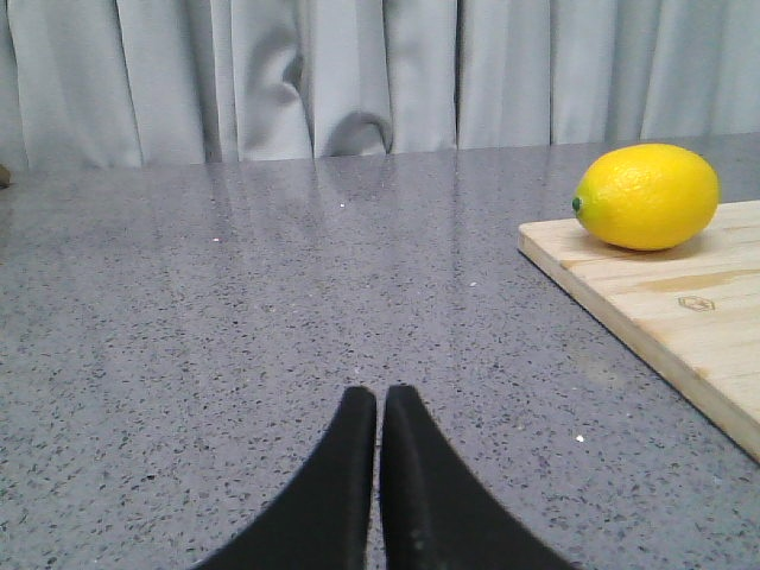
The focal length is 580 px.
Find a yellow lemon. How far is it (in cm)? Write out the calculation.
Pixel: (647, 196)
Endpoints: (646, 144), (646, 249)
Apparent span = 249 − 144 = 105 px
Physical span ≈ 6.3 cm
Depth = focal length × physical span / apparent span = 580 × 6.3 / 105 = 34.8 cm
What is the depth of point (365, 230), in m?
0.472
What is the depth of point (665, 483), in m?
0.208
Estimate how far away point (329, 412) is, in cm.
25.1
